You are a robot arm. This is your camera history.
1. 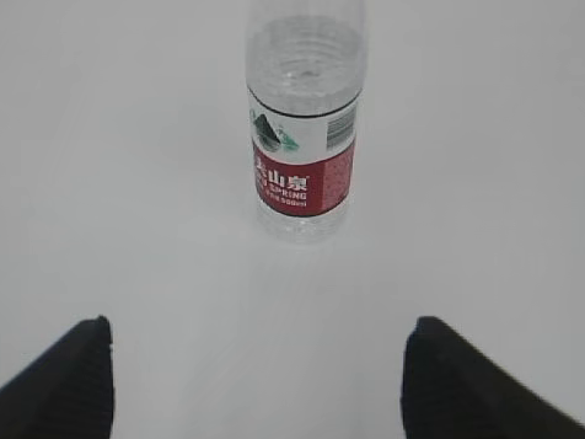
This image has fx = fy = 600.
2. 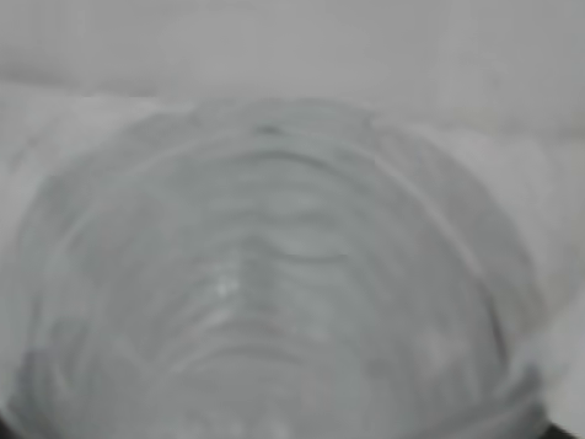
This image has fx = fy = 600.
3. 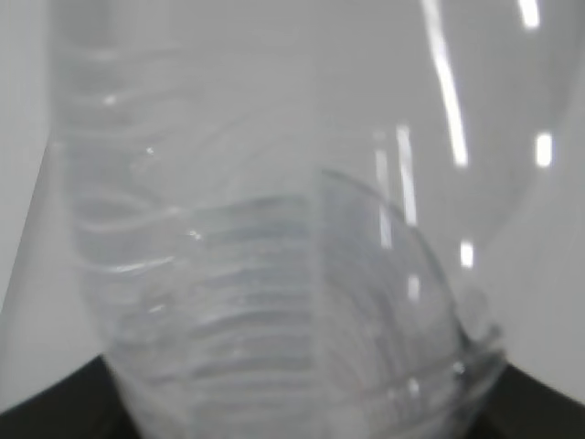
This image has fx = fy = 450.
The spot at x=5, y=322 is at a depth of 432 millimeters.
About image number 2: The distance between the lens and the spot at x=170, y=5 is 393 millimeters.
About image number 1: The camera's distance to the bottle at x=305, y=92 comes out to 298 millimeters.
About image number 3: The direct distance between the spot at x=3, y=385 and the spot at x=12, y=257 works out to 118 millimeters.
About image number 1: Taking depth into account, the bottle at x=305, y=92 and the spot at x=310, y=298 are 142 millimeters apart.
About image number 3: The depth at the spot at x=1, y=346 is 424 millimeters.
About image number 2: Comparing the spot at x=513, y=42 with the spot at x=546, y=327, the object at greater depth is the spot at x=513, y=42.
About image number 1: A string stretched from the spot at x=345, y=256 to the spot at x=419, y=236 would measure 52 millimeters.
